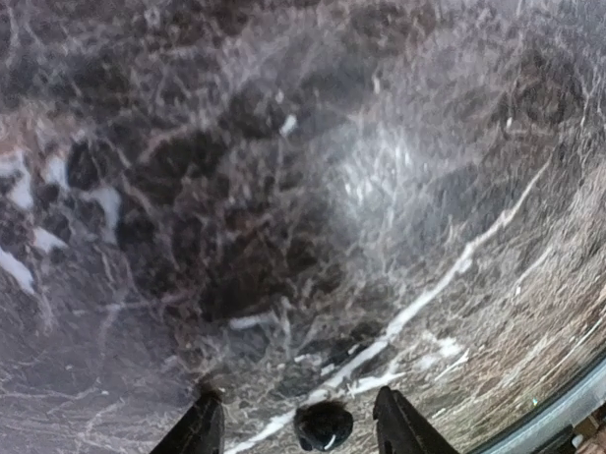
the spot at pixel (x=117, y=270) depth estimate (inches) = 2.4
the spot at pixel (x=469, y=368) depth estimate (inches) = 4.7
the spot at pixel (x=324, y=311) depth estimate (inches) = 3.2
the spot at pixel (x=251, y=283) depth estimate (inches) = 2.8
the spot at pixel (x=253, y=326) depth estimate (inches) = 3.1
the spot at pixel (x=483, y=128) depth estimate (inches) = 2.5
